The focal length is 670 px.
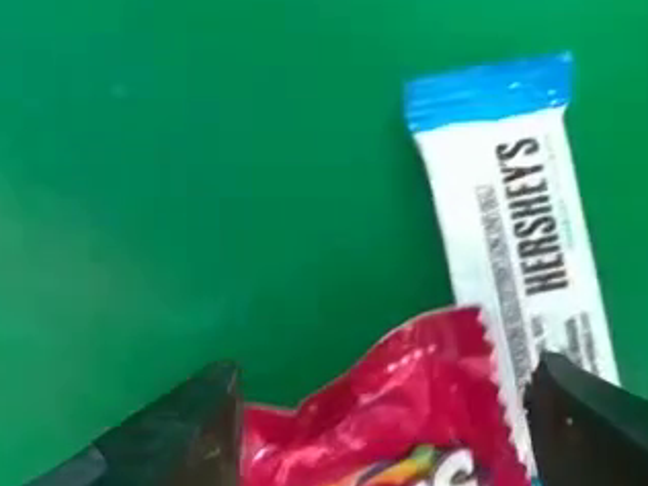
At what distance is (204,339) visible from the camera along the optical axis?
140mm

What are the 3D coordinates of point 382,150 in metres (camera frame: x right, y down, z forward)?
(0.012, -0.019, 0.142)

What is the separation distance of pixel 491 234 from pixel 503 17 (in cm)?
4.8

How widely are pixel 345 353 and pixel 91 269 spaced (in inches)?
2.23

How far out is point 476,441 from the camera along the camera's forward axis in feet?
0.418

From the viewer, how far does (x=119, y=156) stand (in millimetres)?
143

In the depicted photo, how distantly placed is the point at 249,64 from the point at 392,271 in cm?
5.4

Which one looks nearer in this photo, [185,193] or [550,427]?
[550,427]

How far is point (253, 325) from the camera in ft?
0.460

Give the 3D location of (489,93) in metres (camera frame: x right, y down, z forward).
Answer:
(0.033, -0.030, 0.136)

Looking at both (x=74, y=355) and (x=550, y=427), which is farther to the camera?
(x=74, y=355)

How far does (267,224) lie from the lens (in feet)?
0.464

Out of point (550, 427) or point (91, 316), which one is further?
point (91, 316)

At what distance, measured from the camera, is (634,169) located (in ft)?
0.466

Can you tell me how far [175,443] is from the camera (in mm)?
71

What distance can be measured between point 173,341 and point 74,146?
1.83 inches

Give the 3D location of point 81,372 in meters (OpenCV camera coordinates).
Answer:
(-0.051, 0.027, 0.140)

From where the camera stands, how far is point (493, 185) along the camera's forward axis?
0.133 m

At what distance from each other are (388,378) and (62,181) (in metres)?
0.080

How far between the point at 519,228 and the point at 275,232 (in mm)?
50

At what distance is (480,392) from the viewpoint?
0.128m
